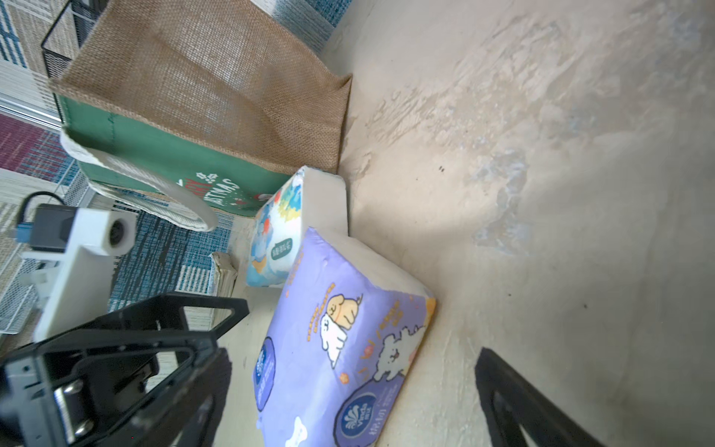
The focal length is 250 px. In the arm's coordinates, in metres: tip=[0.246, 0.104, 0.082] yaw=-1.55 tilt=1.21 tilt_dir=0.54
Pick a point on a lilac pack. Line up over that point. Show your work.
Lilac pack: pixel (353, 311)
Going straight down, the gripper lands at: (464, 365)
Error right in the image ≈ -0.026 m
Error up in the image ≈ 0.024 m
Image right, in the arm's axes = (cos(yaw), sin(yaw)) = (cos(-1.55), sin(-1.55)) = (0.021, -1.000)
Image up, in the arm's axes = (-sin(yaw), cos(yaw)) = (1.000, 0.021)
Move = error right · image right + error up · image up = -0.026 · (0.021, -1.000) + 0.024 · (1.000, 0.021) = (0.023, 0.027) m
Goal = tip + move = (0.246, 0.104) + (0.023, 0.027) = (0.269, 0.131) m
Distance to move = √(0.023² + 0.027²) = 0.035 m
Lined up to begin with (within 0.02 m)? 0.035 ≥ 0.02, so no
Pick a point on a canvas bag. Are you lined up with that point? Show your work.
Canvas bag: pixel (192, 90)
Going straight down, the gripper lands at: (464, 365)
Error right in the image ≈ -0.133 m
Error up in the image ≈ 0.214 m
Image right, in the arm's axes = (cos(yaw), sin(yaw)) = (cos(-1.55), sin(-1.55)) = (0.021, -1.000)
Image up, in the arm's axes = (-sin(yaw), cos(yaw)) = (1.000, 0.021)
Move = error right · image right + error up · image up = -0.133 · (0.021, -1.000) + 0.214 · (1.000, 0.021) = (0.211, 0.137) m
Goal = tip + move = (0.246, 0.104) + (0.211, 0.137) = (0.457, 0.241) m
Distance to move = √(0.211² + 0.137²) = 0.252 m
Lined up (within 0.02 m)? 0.252 ≥ 0.02, so no
